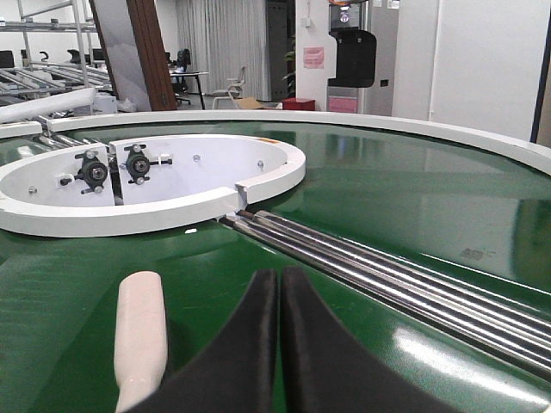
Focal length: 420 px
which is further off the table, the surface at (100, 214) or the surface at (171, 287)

surface at (100, 214)

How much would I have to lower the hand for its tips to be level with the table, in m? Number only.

0.194

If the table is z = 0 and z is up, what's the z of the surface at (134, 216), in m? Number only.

0.033

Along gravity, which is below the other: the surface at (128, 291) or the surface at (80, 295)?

surface at (80, 295)

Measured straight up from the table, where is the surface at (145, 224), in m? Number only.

0.019

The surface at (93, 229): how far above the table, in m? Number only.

0.018

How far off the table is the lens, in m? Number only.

0.260

